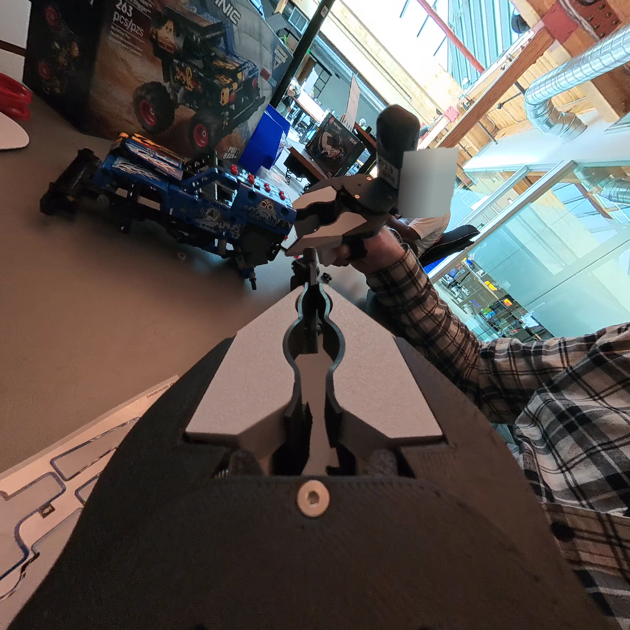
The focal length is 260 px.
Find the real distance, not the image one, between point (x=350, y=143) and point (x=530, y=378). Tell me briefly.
Straight line: 1.67 m.

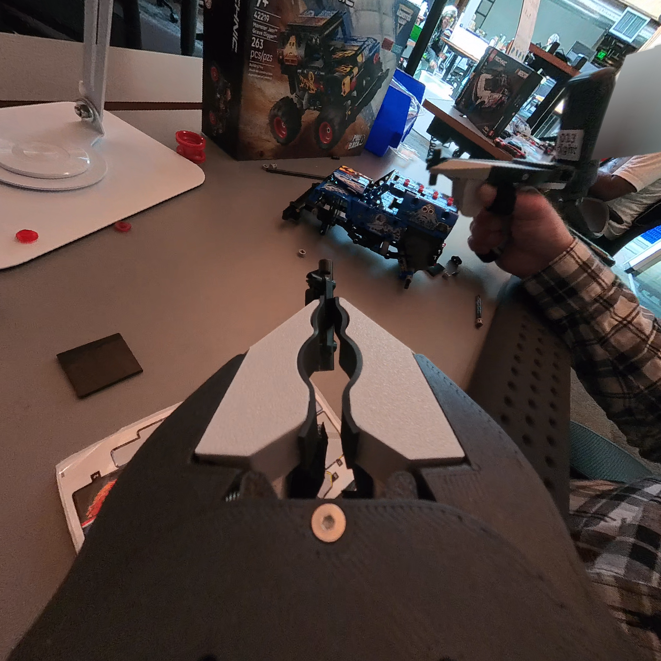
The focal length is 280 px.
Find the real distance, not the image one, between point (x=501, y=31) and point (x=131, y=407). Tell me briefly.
Straight line: 6.59 m.

